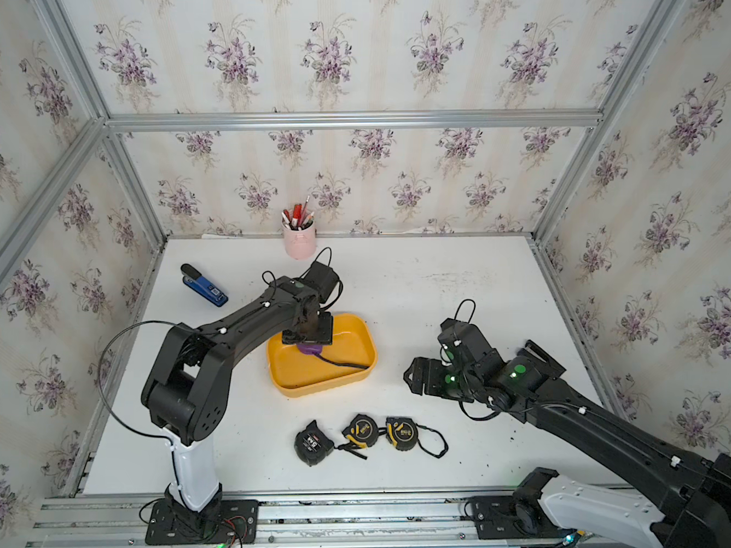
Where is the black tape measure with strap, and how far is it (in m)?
(312, 446), 0.800 m
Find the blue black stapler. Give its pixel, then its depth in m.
(192, 278), 1.068 m
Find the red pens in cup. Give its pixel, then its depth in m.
(299, 220), 1.140 m
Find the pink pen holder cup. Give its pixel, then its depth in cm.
(300, 243), 112.1 cm
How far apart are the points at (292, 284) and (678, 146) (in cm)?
80.9
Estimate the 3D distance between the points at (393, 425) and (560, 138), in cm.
83.4
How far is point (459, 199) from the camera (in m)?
1.187
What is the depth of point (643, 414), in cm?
88.5
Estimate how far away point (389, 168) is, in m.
1.103
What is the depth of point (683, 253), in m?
0.784
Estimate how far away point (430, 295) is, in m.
1.103
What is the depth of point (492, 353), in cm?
62.4
